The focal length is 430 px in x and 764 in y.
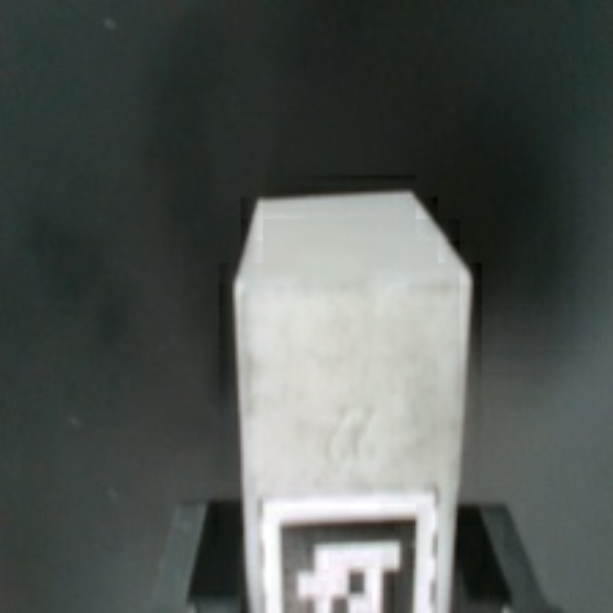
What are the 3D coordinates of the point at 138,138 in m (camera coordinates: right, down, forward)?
(-0.034, -0.018, 0.085)

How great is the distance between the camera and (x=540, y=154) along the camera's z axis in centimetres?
8.8

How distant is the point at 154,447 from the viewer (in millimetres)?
98

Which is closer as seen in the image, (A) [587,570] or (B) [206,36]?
(B) [206,36]

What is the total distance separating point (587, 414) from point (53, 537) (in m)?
0.125

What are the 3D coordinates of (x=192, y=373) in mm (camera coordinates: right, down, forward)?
(-26, 9, 95)

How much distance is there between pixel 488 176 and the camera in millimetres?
88

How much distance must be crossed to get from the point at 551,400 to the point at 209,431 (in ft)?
0.254

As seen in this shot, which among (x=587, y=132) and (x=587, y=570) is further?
(x=587, y=570)

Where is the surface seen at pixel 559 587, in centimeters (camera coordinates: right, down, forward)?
(6.2, 4.0, 10.8)

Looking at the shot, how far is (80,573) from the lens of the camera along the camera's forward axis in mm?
104

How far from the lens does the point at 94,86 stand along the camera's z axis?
8.3cm

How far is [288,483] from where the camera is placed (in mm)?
61

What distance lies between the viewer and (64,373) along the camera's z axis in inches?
3.71

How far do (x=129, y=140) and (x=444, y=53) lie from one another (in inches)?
2.44

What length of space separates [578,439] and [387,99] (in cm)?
6.4

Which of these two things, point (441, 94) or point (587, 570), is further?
point (587, 570)

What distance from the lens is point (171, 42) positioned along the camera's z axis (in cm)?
8.2

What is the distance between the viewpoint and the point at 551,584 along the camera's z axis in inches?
4.26

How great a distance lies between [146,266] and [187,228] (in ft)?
0.033
